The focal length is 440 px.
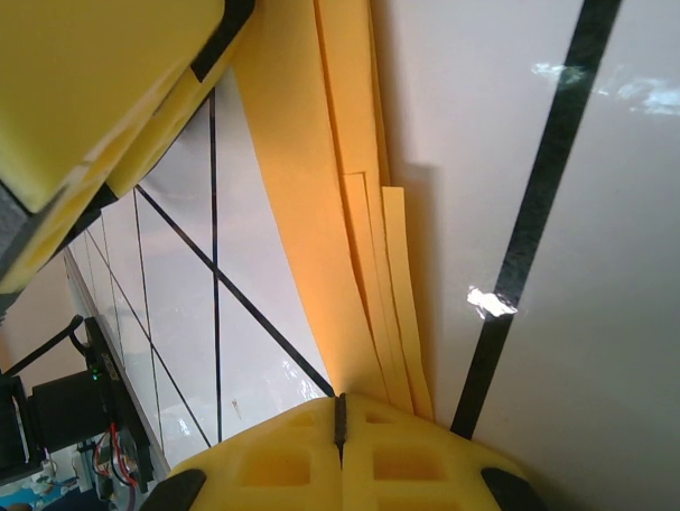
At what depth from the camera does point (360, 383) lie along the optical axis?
0.09m

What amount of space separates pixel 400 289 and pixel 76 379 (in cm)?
43.0

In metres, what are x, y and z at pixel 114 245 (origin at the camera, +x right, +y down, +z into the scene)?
(-0.153, -0.006, 0.296)

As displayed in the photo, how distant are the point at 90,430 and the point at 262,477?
0.41 meters

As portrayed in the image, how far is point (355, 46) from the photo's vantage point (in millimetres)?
72

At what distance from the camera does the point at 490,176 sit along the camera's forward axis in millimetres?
60

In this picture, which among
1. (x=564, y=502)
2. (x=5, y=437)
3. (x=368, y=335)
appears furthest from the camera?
(x=5, y=437)

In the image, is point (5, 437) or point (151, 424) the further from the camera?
point (5, 437)

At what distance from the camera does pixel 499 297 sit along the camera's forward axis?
0.06 m

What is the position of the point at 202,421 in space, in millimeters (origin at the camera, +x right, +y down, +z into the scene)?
(-66, 79, 208)

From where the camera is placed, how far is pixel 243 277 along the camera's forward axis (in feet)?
0.44

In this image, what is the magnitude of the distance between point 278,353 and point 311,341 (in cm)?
2.1

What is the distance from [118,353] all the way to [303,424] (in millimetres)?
371

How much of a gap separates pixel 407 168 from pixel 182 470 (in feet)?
0.19

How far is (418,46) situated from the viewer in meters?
0.07

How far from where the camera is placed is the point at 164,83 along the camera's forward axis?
6.0cm

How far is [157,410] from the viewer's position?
296 millimetres

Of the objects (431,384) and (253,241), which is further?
(253,241)

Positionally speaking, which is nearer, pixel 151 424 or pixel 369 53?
pixel 369 53

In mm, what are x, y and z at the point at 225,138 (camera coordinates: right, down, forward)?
(-32, -33, 124)

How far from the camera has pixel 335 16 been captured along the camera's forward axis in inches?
2.87

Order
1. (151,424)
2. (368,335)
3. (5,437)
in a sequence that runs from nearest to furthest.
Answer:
(368,335) < (151,424) < (5,437)

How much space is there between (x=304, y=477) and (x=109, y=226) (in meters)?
0.28
